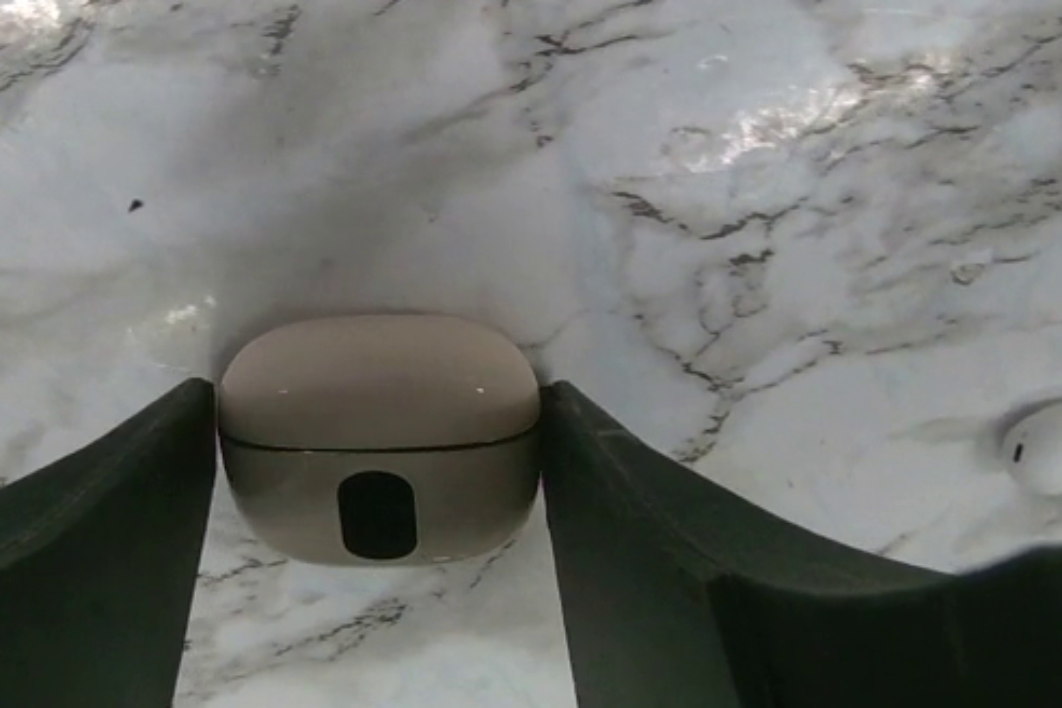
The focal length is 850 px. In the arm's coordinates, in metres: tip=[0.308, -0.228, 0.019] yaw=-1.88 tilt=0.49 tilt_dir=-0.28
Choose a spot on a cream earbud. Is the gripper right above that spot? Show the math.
Cream earbud: pixel (1047, 443)
Spot straight below the gripper: (377, 397)
Offset right in the picture ≈ 0.119 m
Offset up in the picture ≈ -0.009 m
Picture right, in the arm's axes = (cos(yaw), sin(yaw)) = (cos(-1.88), sin(-1.88)) = (-0.304, -0.953)
Picture up, in the arm's axes = (-sin(yaw), cos(yaw)) = (0.953, -0.304)
Move = offset right × picture right + offset up × picture up = 0.119 × (-0.304, -0.953) + (-0.009) × (0.953, -0.304) = (-0.045, -0.111) m
New position = tip + move = (0.308, -0.228) + (-0.045, -0.111) = (0.263, -0.339) m
Distance to move = √((-0.045)² + (-0.111)²) = 0.120 m
Lined up (within 0.02 m)? 0.120 ≥ 0.02, so no
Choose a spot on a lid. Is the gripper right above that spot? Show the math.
Lid: pixel (337, 383)
Spot straight below the gripper: (377, 397)
Offset right in the picture ≈ -0.006 m
Offset up in the picture ≈ 0.009 m
Picture right, in the arm's axes = (cos(yaw), sin(yaw)) = (cos(-1.88), sin(-1.88)) = (-0.304, -0.953)
Picture up, in the arm's axes = (-sin(yaw), cos(yaw)) = (0.953, -0.304)
Move = offset right × picture right + offset up × picture up = -0.006 × (-0.304, -0.953) + 0.009 × (0.953, -0.304) = (0.010, 0.003) m
New position = tip + move = (0.308, -0.228) + (0.010, 0.003) = (0.318, -0.225) m
Distance to move = √(0.010² + 0.003²) = 0.010 m
Lined up (within 0.02 m)? 0.010 < 0.02, so yes
